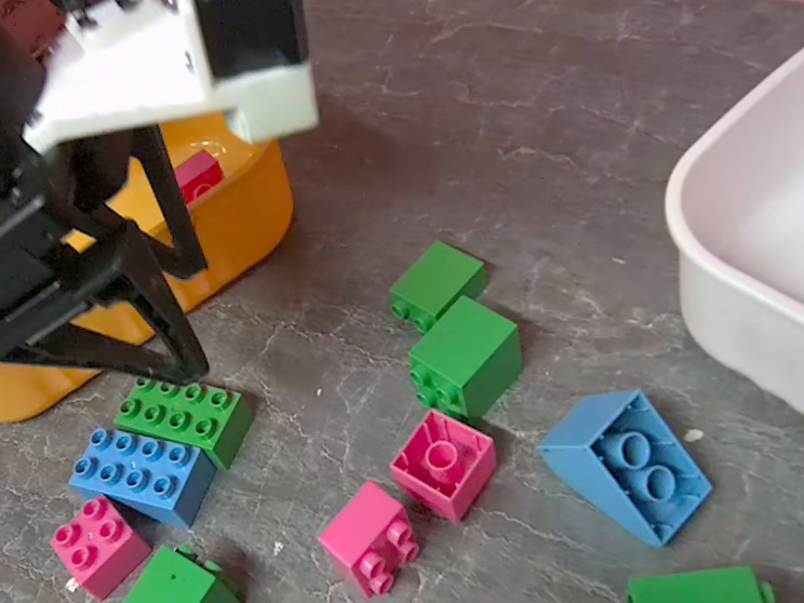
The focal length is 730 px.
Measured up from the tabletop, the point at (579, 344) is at 0.0 centimetres.
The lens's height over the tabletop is 28.3 centimetres.
